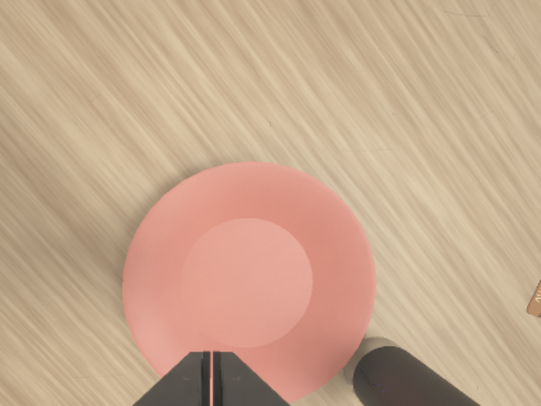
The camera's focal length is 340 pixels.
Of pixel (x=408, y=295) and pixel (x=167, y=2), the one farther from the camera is pixel (x=408, y=295).
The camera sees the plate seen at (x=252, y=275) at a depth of 8.7 inches.
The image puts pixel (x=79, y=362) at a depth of 7.9 inches.
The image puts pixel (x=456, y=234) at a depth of 10.0 inches.
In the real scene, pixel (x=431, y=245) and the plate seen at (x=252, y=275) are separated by 4.9 inches, point to point.
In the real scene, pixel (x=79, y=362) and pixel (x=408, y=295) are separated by 9.0 inches, point to point.
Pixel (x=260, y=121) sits 8.9 inches from the camera.
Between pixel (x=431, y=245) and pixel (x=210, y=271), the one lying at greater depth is pixel (x=431, y=245).
